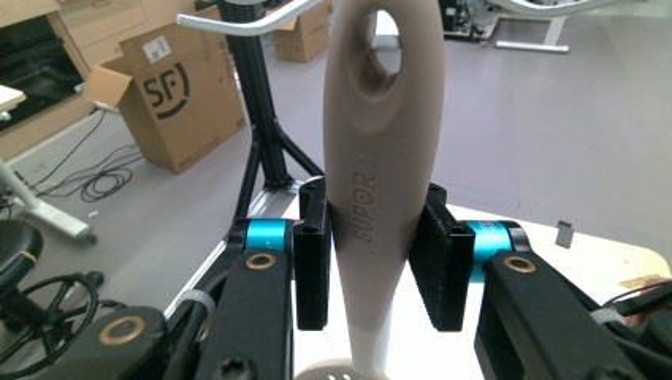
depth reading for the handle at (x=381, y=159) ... 8 centimeters.
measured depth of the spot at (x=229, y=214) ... 150 centimeters.
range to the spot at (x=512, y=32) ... 284 centimeters.
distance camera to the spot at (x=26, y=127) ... 199 centimeters.
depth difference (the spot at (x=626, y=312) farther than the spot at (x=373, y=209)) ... 19 centimeters.
